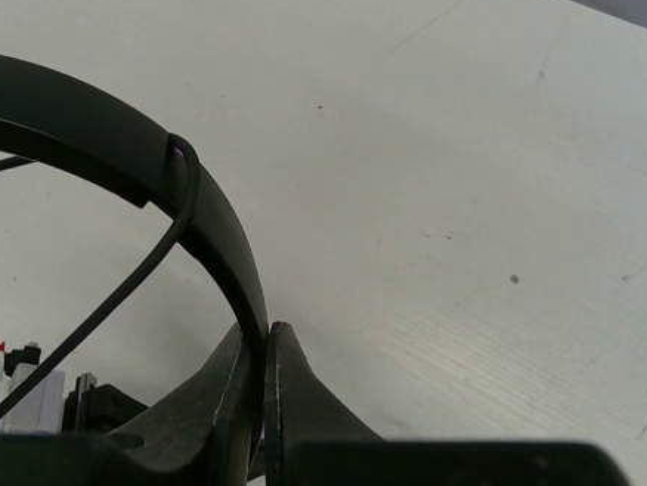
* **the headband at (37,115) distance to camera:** 9 centimetres.
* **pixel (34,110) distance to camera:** 9 centimetres.
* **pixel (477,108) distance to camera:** 46 centimetres.
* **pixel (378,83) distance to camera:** 49 centimetres.
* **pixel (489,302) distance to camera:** 43 centimetres.
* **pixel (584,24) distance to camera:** 46 centimetres.
